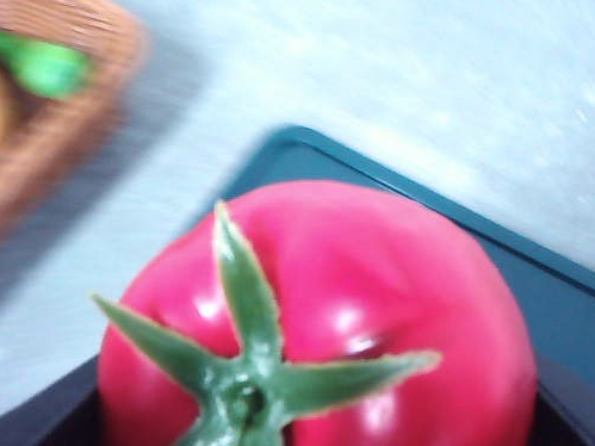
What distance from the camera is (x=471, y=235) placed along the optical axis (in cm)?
30.5

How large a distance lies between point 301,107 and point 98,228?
0.147 meters

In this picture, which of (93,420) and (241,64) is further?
(241,64)

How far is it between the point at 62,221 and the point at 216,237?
0.943 feet

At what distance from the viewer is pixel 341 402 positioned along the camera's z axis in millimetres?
65

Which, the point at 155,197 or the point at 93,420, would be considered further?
the point at 155,197

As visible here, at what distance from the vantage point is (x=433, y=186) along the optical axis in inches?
12.60

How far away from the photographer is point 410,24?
1.228ft

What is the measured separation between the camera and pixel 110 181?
34.0 centimetres

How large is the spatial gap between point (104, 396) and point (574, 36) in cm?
38.0

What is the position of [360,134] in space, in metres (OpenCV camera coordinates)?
(0.040, -0.057, 0.340)

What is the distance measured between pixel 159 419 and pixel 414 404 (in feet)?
0.114

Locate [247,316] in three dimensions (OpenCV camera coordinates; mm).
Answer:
(-7, 12, 71)

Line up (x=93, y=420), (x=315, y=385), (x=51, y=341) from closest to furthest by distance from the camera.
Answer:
(x=315, y=385) → (x=93, y=420) → (x=51, y=341)

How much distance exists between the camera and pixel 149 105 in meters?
0.363

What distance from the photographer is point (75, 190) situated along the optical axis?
34.0cm

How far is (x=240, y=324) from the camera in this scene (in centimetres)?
7.1

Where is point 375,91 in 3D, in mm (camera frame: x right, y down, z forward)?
(51, -88, 353)

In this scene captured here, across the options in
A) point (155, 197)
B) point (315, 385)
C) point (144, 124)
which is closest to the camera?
point (315, 385)

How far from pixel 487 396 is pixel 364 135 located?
0.280 metres

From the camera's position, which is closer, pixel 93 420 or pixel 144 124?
pixel 93 420

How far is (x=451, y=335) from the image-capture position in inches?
2.80

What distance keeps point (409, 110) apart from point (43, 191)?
9.18 inches
